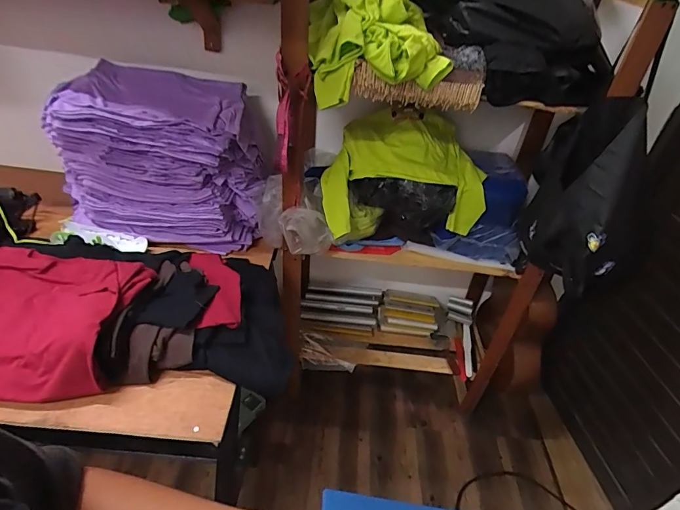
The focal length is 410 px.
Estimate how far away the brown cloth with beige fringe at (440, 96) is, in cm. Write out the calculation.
Edges: (352, 80), (481, 93)
Real size ≈ 28.8 cm
Size in the image = sqrt((481 - 352)^2 + (93 - 80)^2) = 130 px
Depth = focal length * real size / size in the image = 410 * 28.8 / 130 = 90.8 cm
